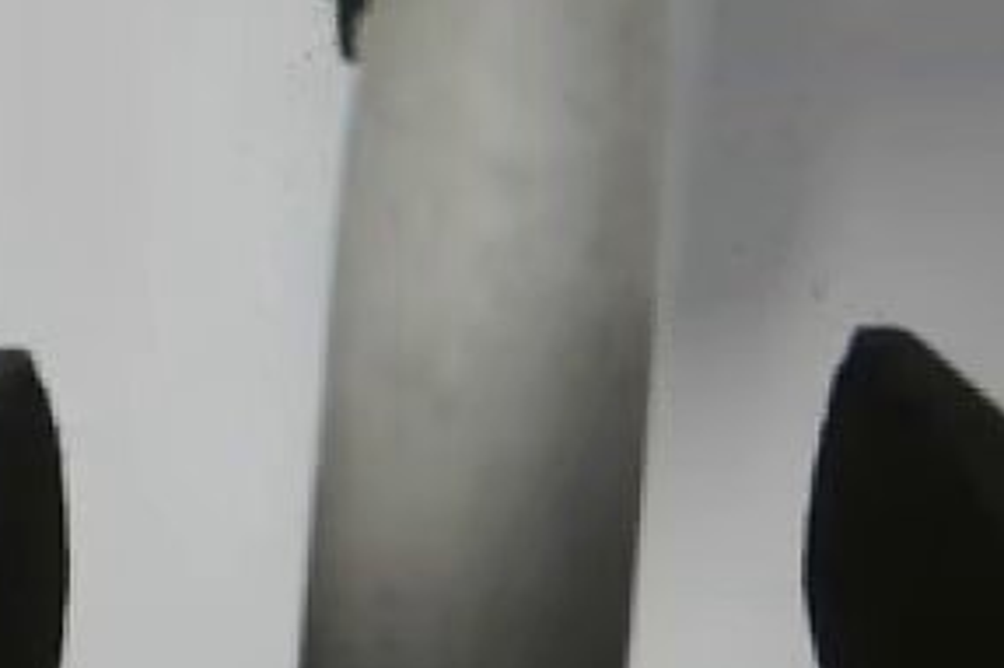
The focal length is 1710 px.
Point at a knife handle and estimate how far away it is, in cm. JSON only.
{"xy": [505, 43], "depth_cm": 8.0}
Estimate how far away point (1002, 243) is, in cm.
24.3
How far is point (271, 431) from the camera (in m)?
0.258
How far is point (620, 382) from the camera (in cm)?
8.7
